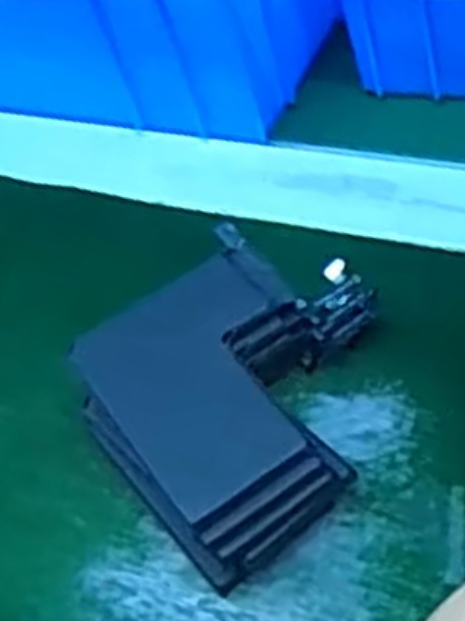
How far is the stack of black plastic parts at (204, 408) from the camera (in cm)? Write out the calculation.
Edges: (129, 485), (370, 293)
Real size ≈ 8.8 cm
Apparent size = √((370 − 129)² + (485 − 293)²) = 308 px
Focal length ≈ 1130 px
Distance from the camera = focal length × real size / apparent size = 1130 × 8.8 / 308 = 32.3 cm
